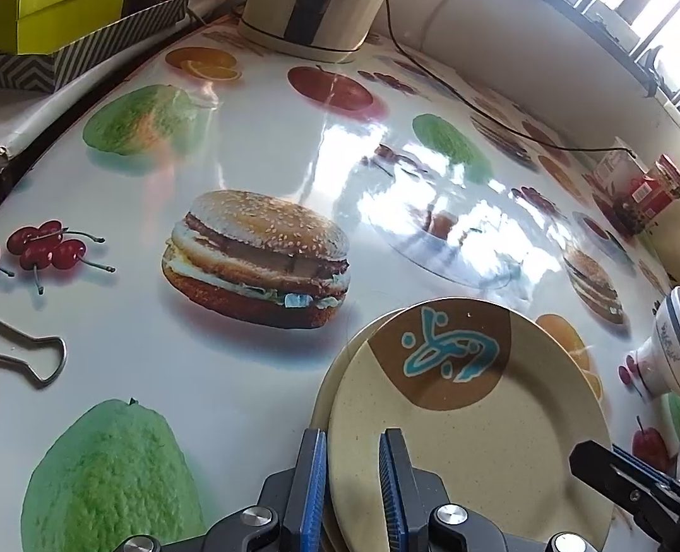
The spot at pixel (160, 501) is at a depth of 11.1 cm.
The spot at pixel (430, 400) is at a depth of 14.5 cm.
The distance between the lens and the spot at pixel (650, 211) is 44.2 cm.
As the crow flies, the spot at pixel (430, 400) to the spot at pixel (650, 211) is 54.4 cm.
